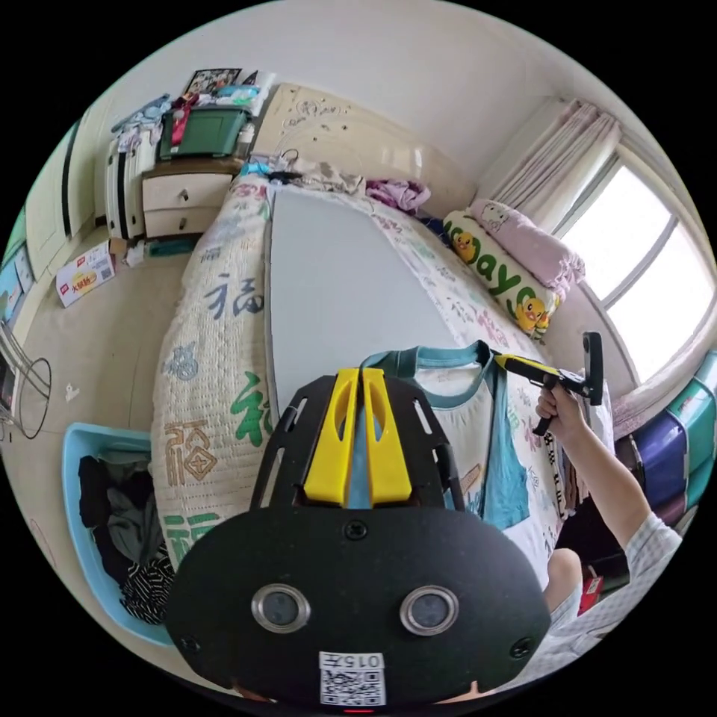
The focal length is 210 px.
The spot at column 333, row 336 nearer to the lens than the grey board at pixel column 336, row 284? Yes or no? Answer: Yes.
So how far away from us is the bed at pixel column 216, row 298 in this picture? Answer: The depth is 0.294 m.
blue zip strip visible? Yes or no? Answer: No.
